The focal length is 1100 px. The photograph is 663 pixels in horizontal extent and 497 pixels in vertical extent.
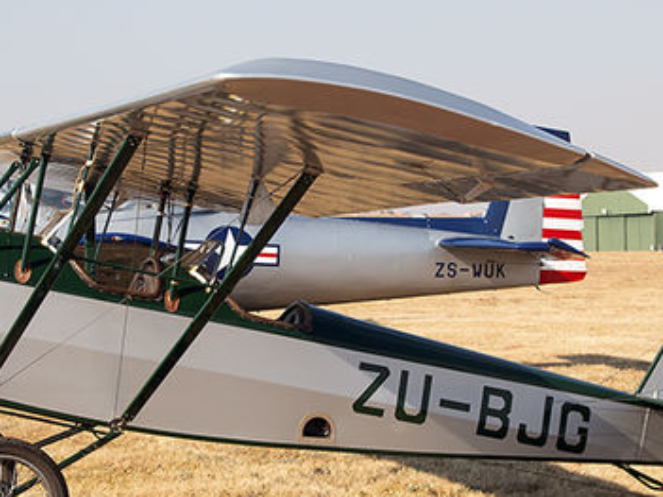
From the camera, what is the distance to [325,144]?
5285 millimetres

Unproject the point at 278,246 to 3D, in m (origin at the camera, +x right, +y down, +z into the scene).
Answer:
(-0.65, -0.02, 13.57)

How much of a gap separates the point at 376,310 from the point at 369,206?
17.6 meters

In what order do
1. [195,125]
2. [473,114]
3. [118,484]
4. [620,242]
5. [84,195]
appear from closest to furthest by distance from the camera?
[473,114] → [195,125] → [84,195] → [118,484] → [620,242]

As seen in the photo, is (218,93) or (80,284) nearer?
(218,93)

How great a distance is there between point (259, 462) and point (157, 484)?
121 centimetres

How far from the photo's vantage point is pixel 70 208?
658 centimetres

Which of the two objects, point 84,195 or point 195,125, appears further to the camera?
point 84,195

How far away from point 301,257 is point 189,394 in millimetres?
7447

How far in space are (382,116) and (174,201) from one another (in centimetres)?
327

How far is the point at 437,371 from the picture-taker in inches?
268

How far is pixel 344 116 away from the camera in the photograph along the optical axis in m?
4.43

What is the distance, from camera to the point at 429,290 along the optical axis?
14575mm

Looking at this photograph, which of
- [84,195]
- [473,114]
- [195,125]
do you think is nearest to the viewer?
[473,114]

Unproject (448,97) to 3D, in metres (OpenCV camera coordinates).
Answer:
(0.45, -0.58, 4.30)

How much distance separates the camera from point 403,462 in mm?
8885

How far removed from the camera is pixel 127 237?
23.0ft

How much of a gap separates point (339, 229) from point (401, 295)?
137 centimetres

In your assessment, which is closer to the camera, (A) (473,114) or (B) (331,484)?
(A) (473,114)

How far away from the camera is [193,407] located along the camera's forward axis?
6.30m

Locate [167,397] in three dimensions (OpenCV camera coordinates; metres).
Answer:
(-0.94, 0.85, 6.24)

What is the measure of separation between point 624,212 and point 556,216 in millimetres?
64492

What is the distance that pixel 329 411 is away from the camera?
6553 millimetres
